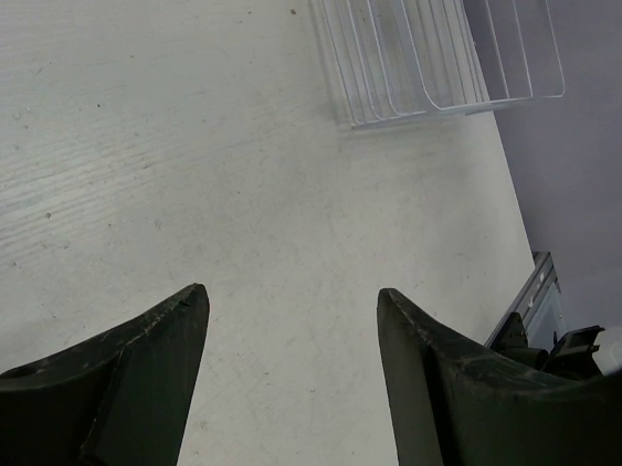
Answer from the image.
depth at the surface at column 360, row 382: 436 millimetres
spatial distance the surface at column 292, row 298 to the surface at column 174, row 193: 139 millimetres
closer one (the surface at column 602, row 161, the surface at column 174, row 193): the surface at column 174, row 193
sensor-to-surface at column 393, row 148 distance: 514 millimetres
